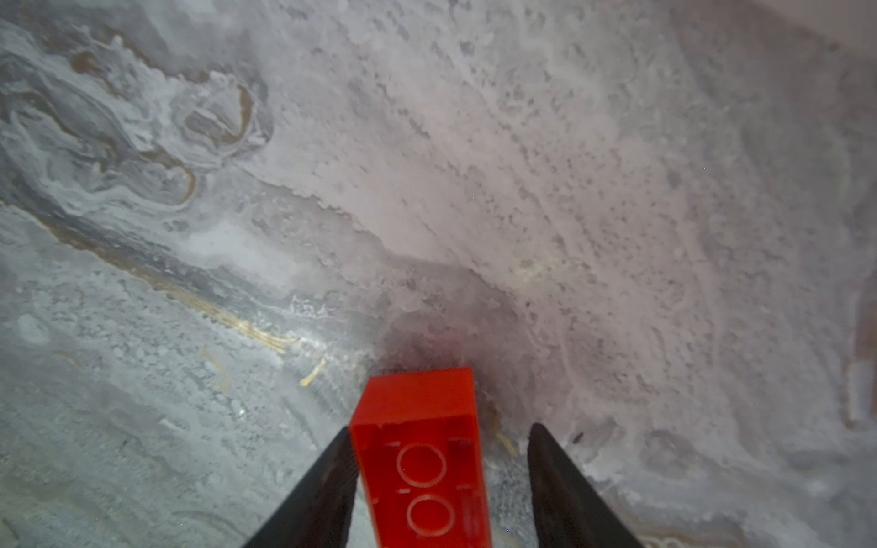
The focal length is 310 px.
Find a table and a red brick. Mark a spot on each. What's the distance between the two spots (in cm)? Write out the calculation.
Table: pixel (142, 379), depth ≈ 10.5 cm
Red brick: pixel (420, 455), depth ≈ 7.9 cm
Offset in the image plane ≈ 9.8 cm
Depth offset = 10.5 - 7.9 = 2.6 cm
Total distance = √(offset in the image plane² + depth offset²) = √(9.8² + 2.6²) = 10.1 cm
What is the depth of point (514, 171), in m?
0.083
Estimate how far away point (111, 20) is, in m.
0.080
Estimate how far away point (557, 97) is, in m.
0.079
